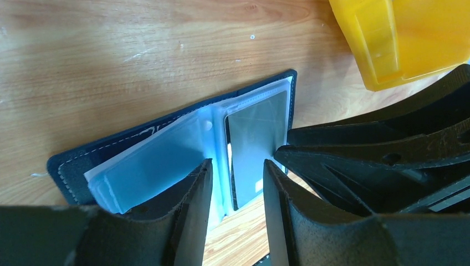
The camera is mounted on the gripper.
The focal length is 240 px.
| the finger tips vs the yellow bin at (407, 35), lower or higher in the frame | lower |
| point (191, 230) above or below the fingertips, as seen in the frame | below |
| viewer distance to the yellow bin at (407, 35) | 198mm |
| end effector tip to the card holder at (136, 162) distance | 58mm |
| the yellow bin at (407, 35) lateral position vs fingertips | right by 141mm |
